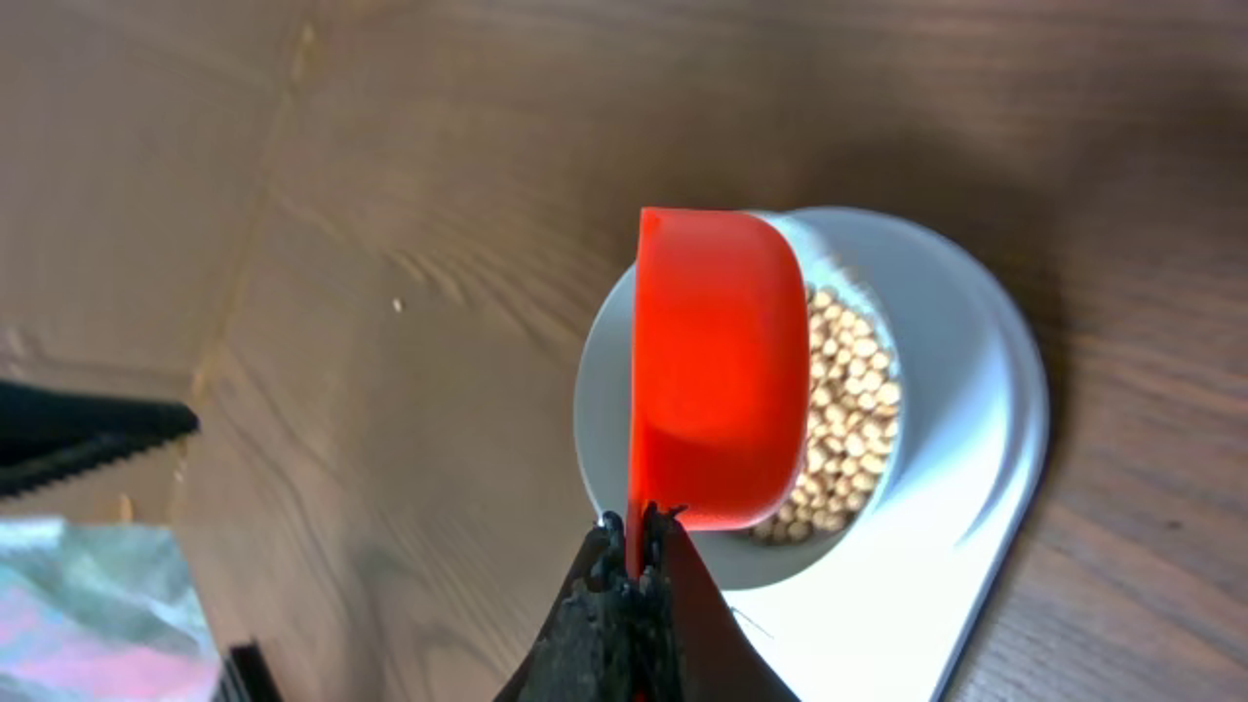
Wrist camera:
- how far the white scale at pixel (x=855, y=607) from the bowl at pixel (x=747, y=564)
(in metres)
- 0.046 m
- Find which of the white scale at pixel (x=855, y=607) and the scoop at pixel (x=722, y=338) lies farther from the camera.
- The white scale
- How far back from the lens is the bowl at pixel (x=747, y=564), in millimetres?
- 206 mm
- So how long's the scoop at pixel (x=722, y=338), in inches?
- 2.4 in
